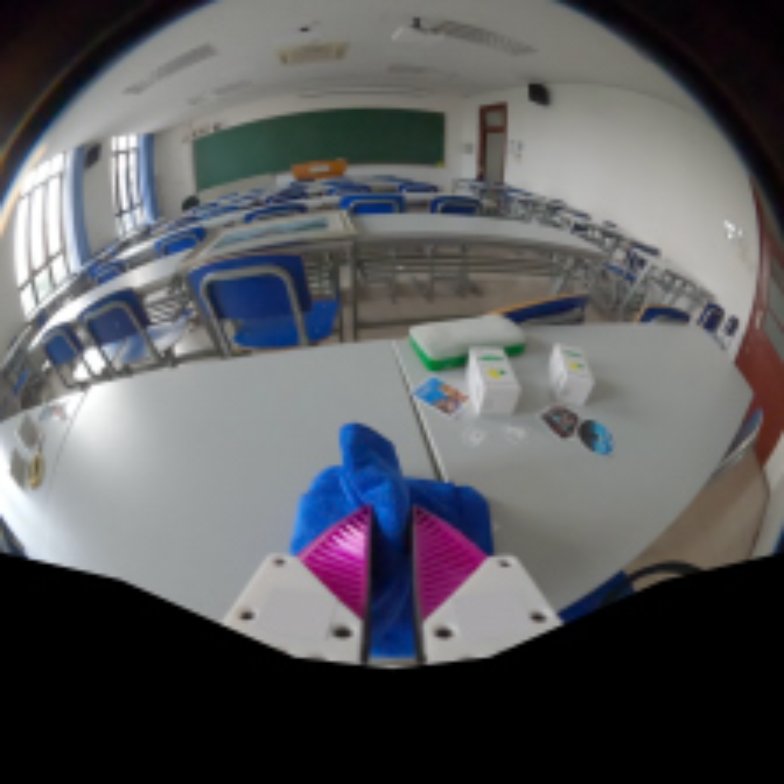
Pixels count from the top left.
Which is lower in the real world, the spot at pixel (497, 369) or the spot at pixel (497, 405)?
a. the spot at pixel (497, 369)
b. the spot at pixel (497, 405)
b

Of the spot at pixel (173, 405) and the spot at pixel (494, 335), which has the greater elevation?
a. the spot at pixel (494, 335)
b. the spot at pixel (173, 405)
a

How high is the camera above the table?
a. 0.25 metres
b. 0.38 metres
a

